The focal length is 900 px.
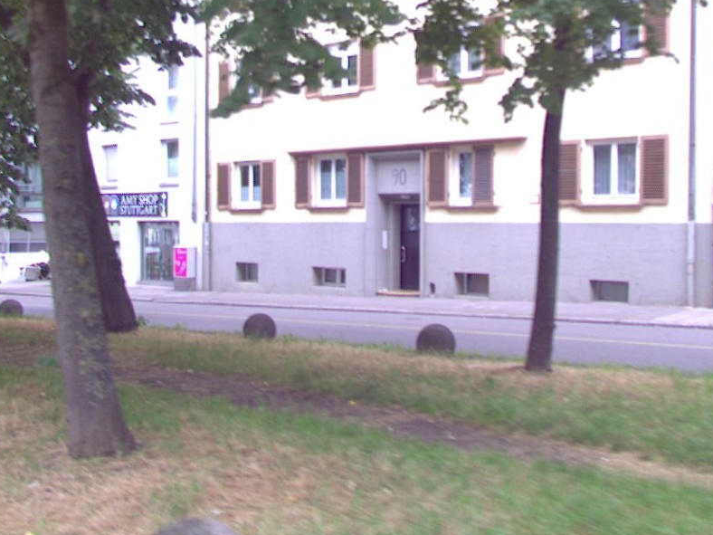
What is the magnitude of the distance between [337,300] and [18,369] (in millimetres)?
14555

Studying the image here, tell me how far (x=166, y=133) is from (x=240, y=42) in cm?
2576

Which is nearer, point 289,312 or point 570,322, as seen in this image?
point 570,322

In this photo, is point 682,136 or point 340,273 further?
point 340,273

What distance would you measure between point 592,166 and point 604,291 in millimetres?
2713

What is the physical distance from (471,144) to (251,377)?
13.8 meters

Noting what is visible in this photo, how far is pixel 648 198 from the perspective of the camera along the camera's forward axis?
18.5m

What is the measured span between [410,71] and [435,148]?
214 cm

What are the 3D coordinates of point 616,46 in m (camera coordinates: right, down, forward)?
(2.05, -1.68, 6.97)

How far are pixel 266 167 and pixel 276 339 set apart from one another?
14187 mm

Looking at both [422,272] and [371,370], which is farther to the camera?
[422,272]

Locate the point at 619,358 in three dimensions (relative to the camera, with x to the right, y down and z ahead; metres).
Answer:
(3.33, 1.11, 11.34)

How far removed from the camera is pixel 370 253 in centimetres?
2384

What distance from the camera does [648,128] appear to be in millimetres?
18496

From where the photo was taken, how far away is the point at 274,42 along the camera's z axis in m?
4.67

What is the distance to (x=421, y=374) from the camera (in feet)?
27.6

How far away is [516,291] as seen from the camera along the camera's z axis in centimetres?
2077

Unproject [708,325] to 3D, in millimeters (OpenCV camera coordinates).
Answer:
(6041, 963, 15336)

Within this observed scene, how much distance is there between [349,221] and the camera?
24240 mm

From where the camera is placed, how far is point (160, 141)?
30.0 metres

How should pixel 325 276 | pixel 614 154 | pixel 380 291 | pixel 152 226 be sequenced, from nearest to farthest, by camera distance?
pixel 614 154 < pixel 380 291 < pixel 325 276 < pixel 152 226

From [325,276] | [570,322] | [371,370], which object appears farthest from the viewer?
[325,276]

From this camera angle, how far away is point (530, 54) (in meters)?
8.13
